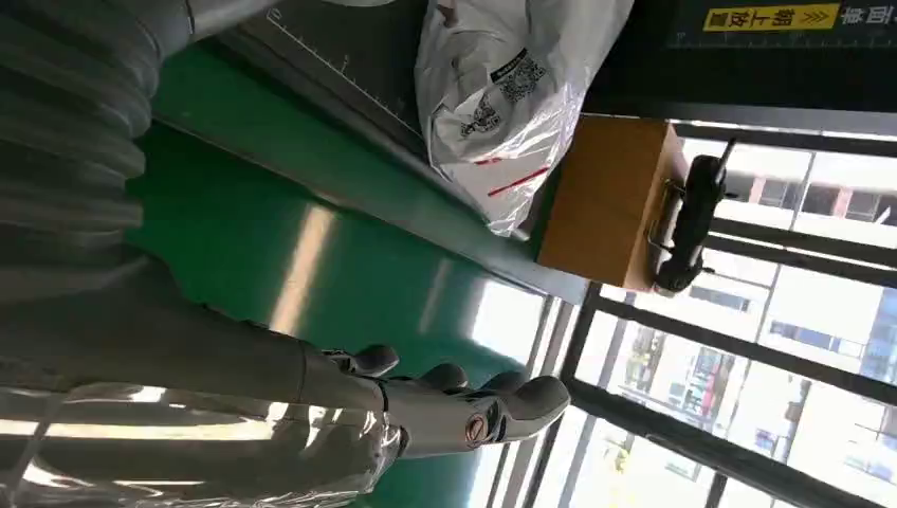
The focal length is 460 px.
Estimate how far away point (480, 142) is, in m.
0.277
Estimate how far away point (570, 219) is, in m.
0.579
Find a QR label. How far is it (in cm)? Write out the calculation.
Pixel: (518, 85)
Edges: (505, 98), (537, 64)
Apparent size = √((537 − 505)² + (98 − 64)²) = 47 px
Real size ≈ 2.7 cm
Distance = focal length × real size ÷ apparent size = 460 × 2.7 ÷ 47 = 26.4 cm
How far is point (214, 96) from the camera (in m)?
0.227
